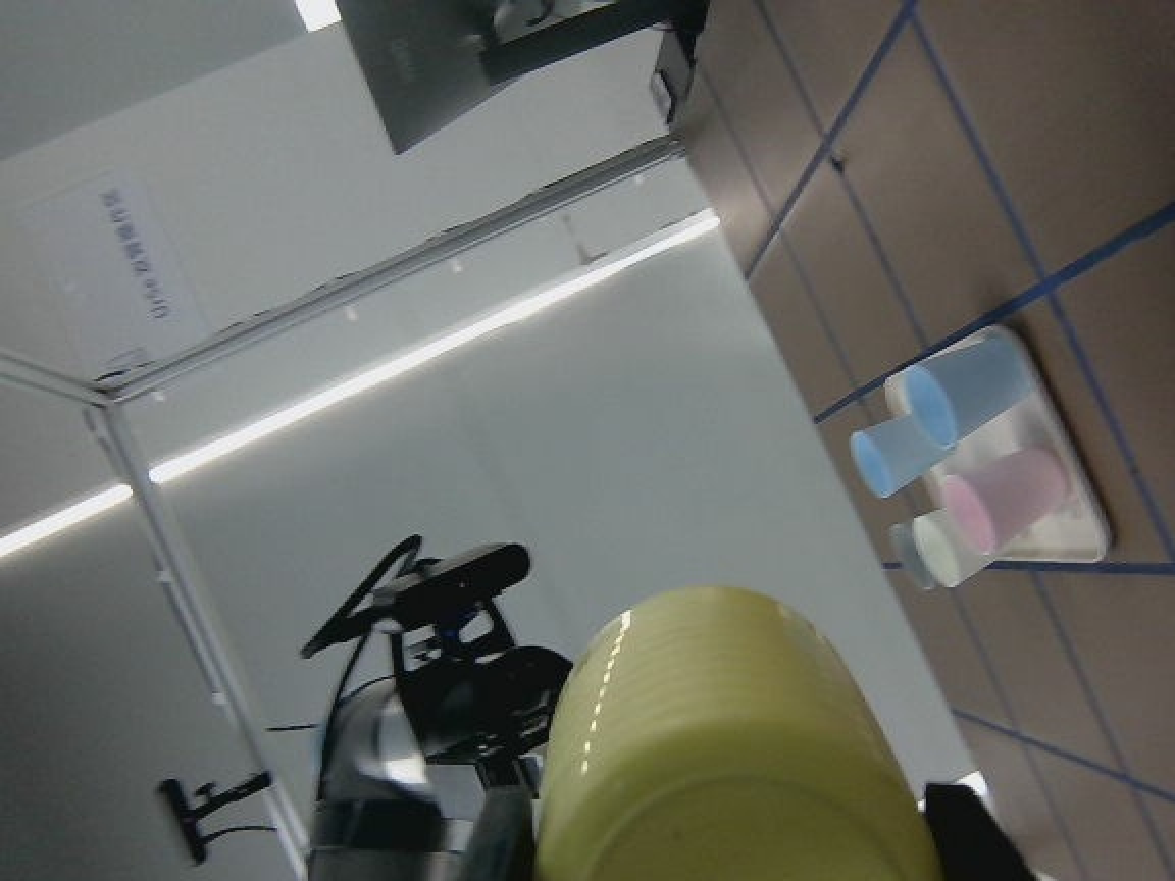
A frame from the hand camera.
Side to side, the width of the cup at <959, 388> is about 6.7 cm.
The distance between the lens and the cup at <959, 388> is 76.9 cm.
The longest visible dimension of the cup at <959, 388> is 9.6 cm.
